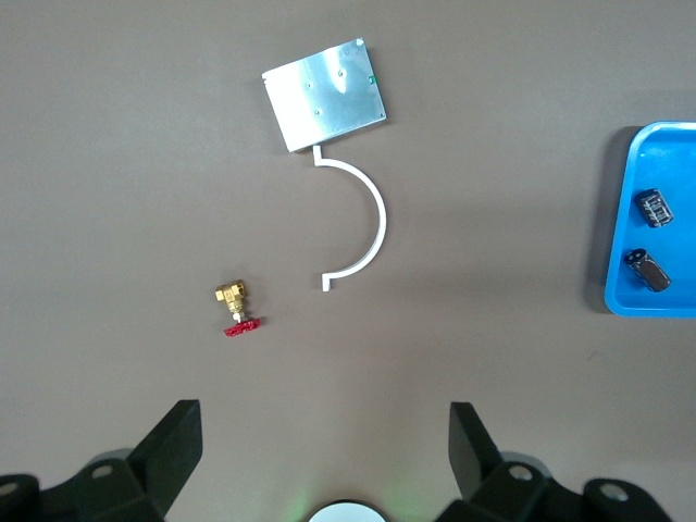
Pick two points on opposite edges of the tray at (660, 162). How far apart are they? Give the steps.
Physical size ≈ 26.2 cm
Edge pixels: (650, 124), (650, 315)
Apparent size = 315 - 124 = 191 px
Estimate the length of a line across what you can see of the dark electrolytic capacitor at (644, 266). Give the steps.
Physical size ≈ 6.9 cm
Edge pixels: (630, 251), (664, 288)
Apparent size = sqrt((664 - 630)^2 + (288 - 251)^2) = 50 px
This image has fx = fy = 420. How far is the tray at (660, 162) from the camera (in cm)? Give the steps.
Depth = focal length * physical size / apparent size = 420 * 26.2 / 191 = 57.6 cm
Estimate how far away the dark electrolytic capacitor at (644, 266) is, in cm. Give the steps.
Depth = focal length * physical size / apparent size = 420 * 6.9 / 50 = 58.0 cm
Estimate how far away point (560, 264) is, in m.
0.61
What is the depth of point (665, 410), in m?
0.66
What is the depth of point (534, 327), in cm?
63.0
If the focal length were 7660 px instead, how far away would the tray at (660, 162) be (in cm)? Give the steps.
Depth = focal length * physical size / apparent size = 7660 * 26.2 / 191 = 1050.7 cm
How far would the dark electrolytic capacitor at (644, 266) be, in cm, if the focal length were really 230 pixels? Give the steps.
Depth = focal length * physical size / apparent size = 230 * 6.9 / 50 = 31.7 cm
